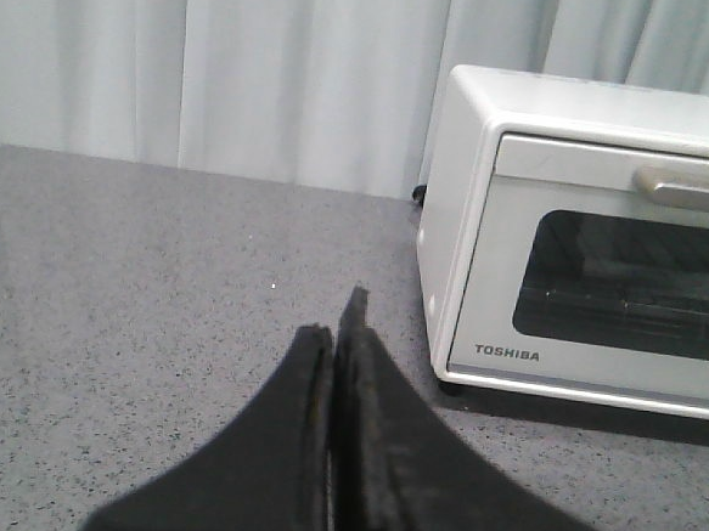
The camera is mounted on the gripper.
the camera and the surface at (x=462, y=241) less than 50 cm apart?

Yes.

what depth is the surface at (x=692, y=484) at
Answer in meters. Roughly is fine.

0.38 m.

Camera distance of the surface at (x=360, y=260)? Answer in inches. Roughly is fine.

24 in.

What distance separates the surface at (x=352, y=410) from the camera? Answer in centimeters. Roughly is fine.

10 cm.

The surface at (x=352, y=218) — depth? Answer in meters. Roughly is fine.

0.69 m.

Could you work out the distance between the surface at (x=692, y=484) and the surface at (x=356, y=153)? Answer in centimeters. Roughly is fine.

51 cm.

